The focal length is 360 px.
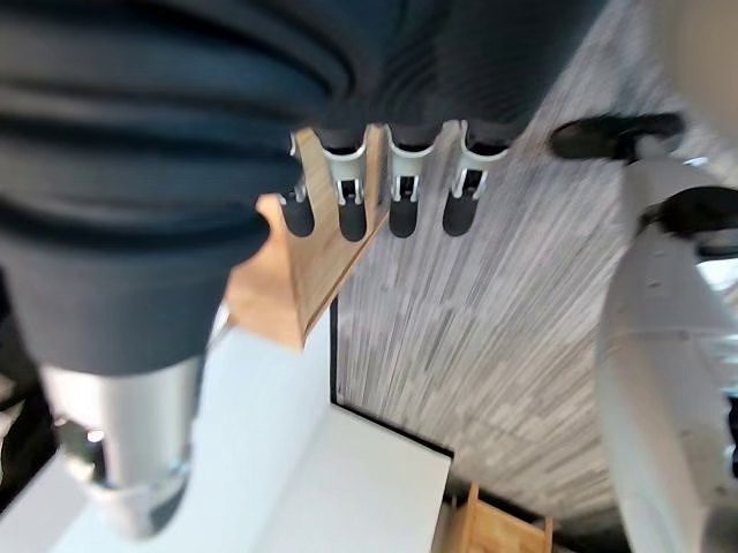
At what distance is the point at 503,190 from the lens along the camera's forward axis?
75.0cm

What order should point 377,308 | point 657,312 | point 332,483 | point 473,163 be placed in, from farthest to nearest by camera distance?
1. point 332,483
2. point 377,308
3. point 657,312
4. point 473,163

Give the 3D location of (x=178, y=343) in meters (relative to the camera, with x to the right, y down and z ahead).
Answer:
(-0.033, 0.009, 0.069)

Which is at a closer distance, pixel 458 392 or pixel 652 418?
pixel 652 418

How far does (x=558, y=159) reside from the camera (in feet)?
2.179

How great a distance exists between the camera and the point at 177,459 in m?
0.094

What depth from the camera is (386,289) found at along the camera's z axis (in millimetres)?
1106

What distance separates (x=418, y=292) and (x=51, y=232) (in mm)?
1035

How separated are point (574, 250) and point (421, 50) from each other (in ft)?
2.795

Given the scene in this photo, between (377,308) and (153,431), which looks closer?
(153,431)

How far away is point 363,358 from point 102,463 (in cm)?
137.7

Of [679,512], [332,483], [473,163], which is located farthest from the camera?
[332,483]

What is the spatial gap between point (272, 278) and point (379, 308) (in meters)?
0.675

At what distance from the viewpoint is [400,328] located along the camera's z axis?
1211 mm

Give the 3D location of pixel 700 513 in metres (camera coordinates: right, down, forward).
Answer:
(0.181, 0.114, 0.185)

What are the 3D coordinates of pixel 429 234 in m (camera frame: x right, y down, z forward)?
(0.194, -0.149, 0.905)

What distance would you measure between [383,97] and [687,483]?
0.850ft

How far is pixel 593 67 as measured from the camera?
0.556 metres

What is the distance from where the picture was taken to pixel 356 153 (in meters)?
0.136

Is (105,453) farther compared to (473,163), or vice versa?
(473,163)

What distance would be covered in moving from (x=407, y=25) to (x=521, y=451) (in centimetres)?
167.3

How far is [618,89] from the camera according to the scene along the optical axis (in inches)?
22.13

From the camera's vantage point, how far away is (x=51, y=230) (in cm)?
5.2
